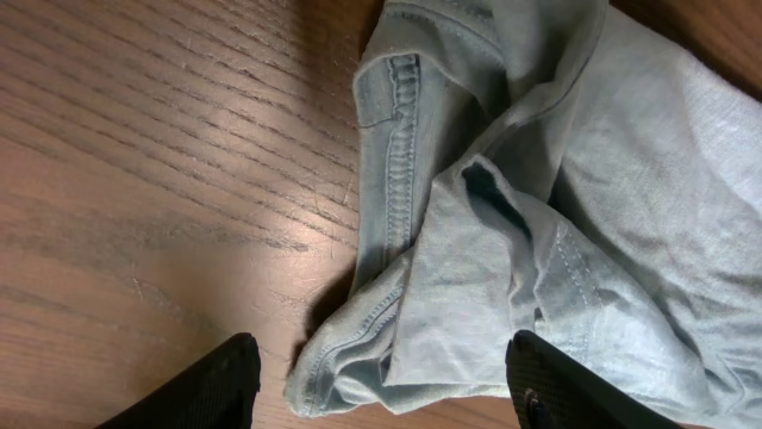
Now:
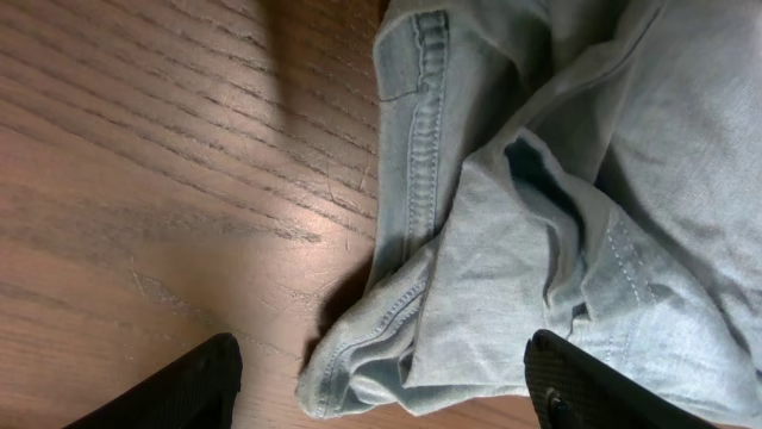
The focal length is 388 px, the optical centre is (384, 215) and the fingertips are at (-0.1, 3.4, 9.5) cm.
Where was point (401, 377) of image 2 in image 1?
[381, 376]
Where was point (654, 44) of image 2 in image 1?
[593, 82]
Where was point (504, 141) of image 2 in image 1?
[462, 165]
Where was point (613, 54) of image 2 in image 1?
[554, 93]
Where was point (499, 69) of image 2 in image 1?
[464, 101]
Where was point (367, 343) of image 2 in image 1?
[350, 345]
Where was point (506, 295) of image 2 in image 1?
[474, 300]
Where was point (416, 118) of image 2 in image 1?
[392, 142]
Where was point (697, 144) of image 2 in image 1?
[634, 167]
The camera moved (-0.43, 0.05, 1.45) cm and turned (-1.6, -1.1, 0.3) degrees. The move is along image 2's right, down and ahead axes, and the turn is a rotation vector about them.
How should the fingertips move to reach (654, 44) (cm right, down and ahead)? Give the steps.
Match in image 1: (593, 82)
Lens distortion: small
With the camera's turn undone = (593, 82) rotated by (1.6, 1.1, -0.3) degrees = (604, 67)
Disparity in x = 604 − 654 = -50 px
Pixels from centre = 604 − 384 = 220 px
Depth = (focal length × move right − pixels from centre × move ahead) / disparity = (388 × (-0.43) − 220 × 1.45) / (-50) = (-166.84 − 319) / (-50) = -485.84 / (-50) = 9.7 cm
Right of the camera = (x − centre x) × depth / focal length = (654 − 384) × 9.7 / 388 = 6.8 cm
Down from the camera = (y − centre y) × depth / focal length = (44 − 215) × 9.7 / 388 = -4.3 cm
From the fingertips = (right, down, depth) − fingertips = (6.8, -4.3, 9.7) − (-0.1, 3.4, 9.5) = (6.9, -7.7, 0.2) cm
Between the fingers? no
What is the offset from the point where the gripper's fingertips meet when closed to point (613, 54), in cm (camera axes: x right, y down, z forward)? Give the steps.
Match in image 1: (554, 93)
Lens distortion: small
With the camera's turn undone = (554, 93) rotated by (1.6, 1.1, -0.3) degrees = (564, 79)
Disparity in x = 564 − 613 = -49 px
Pixels from centre = 564 − 384 = 180 px
Depth = (focal length × move right − pixels from centre × move ahead) / disparity = (388 × (-0.43) − 180 × 1.45) / (-49) = (-166.84 − 261) / (-49) = -427.84 / (-49) = 8.7 cm
Right of the camera = (x − centre x) × depth / focal length = (613 − 384) × 8.7 / 388 = 5.1 cm
Down from the camera = (y − centre y) × depth / focal length = (54 − 215) × 8.7 / 388 = -3.6 cm
From the fingertips = (right, down, depth) − fingertips = (5.1, -3.6, 8.7) − (-0.1, 3.4, 9.5) = (5.2, -7.0, -0.8) cm
Between the fingers? no
